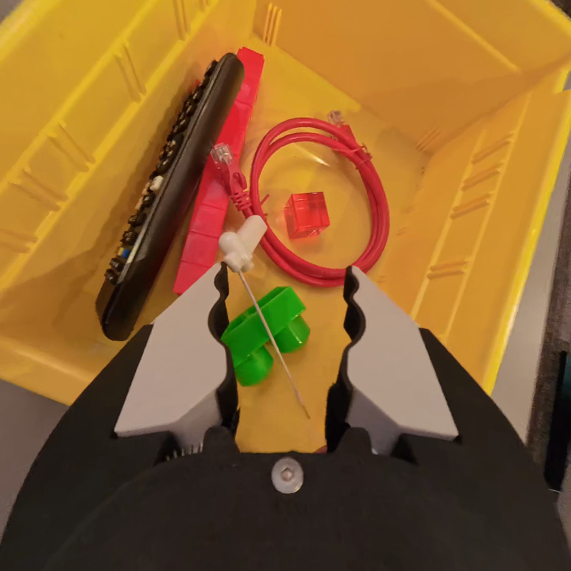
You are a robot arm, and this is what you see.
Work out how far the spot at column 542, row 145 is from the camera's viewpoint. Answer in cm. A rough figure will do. about 15 centimetres
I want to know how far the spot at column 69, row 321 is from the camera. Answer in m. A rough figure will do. about 0.16 metres
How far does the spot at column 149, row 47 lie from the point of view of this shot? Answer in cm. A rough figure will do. about 13 centimetres
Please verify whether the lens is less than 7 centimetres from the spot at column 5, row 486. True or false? false
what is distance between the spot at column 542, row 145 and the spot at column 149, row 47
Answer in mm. about 210 millimetres
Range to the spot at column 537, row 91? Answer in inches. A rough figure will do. about 7 inches
